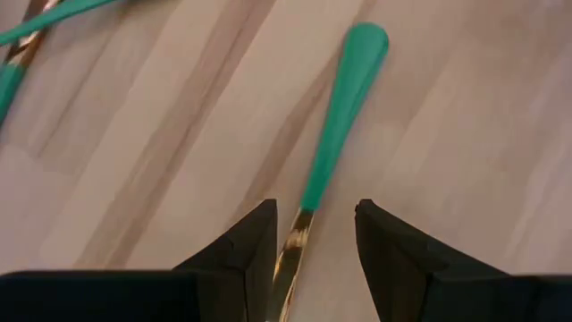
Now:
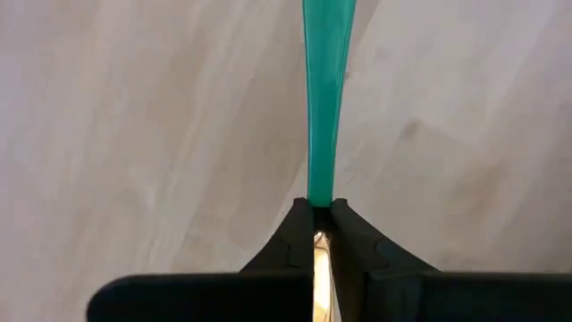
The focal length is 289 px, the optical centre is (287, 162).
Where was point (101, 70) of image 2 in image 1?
[436, 171]
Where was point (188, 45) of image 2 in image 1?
[533, 153]
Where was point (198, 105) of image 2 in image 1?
[538, 218]
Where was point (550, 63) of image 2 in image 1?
out of view
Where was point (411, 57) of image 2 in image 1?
out of view
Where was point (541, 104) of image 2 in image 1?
out of view
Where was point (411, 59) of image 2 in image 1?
out of view
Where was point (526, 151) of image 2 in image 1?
out of view
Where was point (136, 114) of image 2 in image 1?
[466, 222]
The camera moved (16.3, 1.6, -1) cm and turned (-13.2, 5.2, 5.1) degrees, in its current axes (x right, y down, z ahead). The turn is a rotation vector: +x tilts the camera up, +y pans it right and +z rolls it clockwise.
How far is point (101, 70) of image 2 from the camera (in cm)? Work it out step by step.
Match in image 1: (436, 171)
Lens distortion: small
Without the rotation = (436, 171) rotated by (13.2, -5.2, -5.1) degrees = (405, 93)
Parallax in x = 405 - 101 = 304 px
Pixels from centre = 405 - 287 = 118 px
Depth = (focal length · move right - pixels from centre · move ahead) / parallax = (289 · 16.3 - 118 · (-1)) / 304 = (4710.7 - (-118)) / 304 = 4828.7 / 304 = 15.9 cm
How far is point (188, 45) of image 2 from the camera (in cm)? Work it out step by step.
Match in image 1: (533, 153)
Lens distortion: small
Without the rotation = (533, 153) rotated by (13.2, -5.2, -5.1) degrees = (495, 67)
Parallax in x = 495 - 188 = 307 px
Pixels from centre = 495 - 287 = 208 px
Depth = (focal length · move right - pixels from centre · move ahead) / parallax = (289 · 16.3 - 208 · (-1)) / 307 = (4710.7 - (-208)) / 307 = 4918.7 / 307 = 16.0 cm
